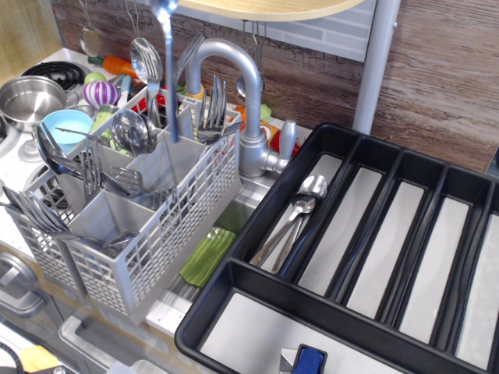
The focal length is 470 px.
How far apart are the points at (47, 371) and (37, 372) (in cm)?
0.5
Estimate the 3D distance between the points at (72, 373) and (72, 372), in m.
0.001
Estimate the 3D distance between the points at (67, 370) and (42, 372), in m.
0.014
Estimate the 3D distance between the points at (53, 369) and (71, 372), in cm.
1.1
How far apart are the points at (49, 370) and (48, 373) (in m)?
0.002
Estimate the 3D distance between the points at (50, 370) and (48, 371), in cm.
0.1
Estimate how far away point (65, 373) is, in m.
0.274
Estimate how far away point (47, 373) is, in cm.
27.4
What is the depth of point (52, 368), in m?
0.276
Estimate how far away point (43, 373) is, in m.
0.274
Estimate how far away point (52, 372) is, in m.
0.275
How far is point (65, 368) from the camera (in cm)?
27.6
